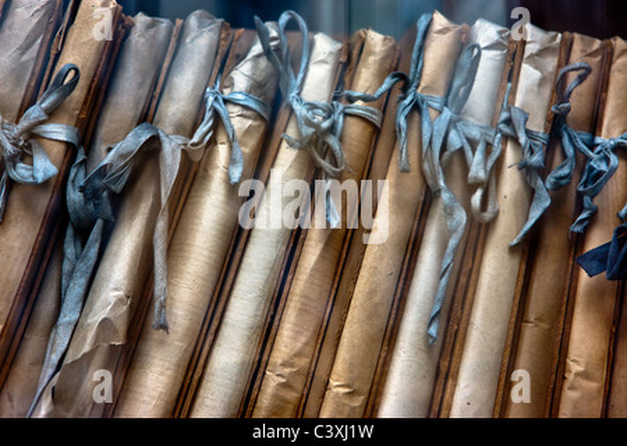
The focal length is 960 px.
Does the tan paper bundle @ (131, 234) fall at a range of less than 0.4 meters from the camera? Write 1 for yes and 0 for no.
0

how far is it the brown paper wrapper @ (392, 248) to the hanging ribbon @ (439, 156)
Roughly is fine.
0.07 meters

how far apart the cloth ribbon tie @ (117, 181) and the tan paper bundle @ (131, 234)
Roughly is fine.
0.04 meters

